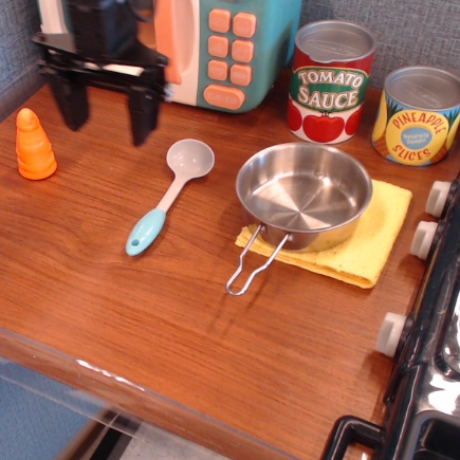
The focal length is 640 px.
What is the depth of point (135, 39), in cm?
44.5
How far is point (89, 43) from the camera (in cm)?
42.4
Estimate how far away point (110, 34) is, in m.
0.417
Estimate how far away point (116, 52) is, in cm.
43.0
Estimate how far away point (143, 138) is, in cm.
45.7
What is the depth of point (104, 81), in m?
0.449
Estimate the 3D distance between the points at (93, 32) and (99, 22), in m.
0.009
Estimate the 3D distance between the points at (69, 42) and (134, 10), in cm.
5.1
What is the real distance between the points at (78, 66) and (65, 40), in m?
0.020
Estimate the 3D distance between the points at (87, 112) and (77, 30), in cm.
8.2
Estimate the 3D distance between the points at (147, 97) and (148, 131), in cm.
3.0
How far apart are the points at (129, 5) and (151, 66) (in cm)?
4.6
